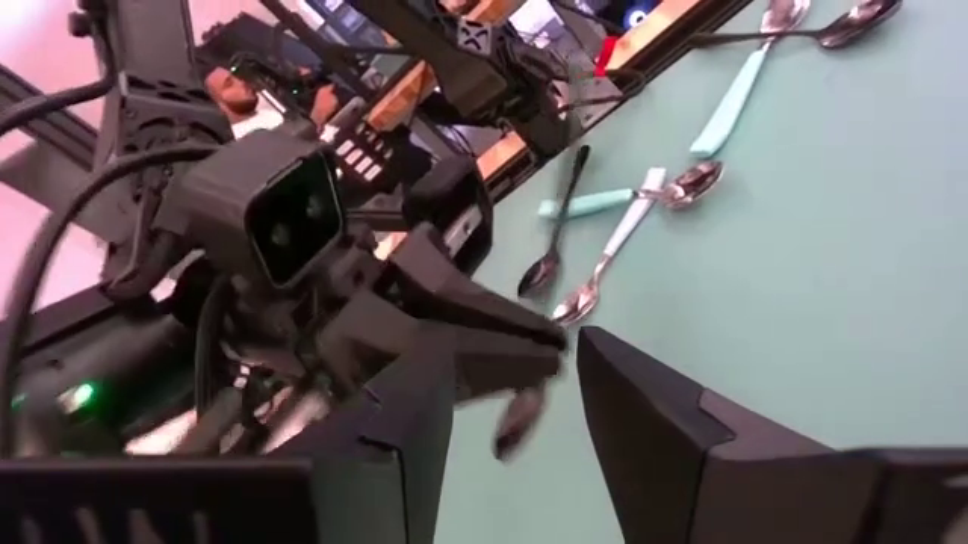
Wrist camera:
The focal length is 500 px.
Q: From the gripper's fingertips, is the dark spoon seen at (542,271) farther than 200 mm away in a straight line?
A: Yep
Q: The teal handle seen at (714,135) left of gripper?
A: Nope
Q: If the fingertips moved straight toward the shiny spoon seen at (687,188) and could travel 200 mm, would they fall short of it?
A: Yep
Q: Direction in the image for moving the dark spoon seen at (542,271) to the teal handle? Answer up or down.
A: up
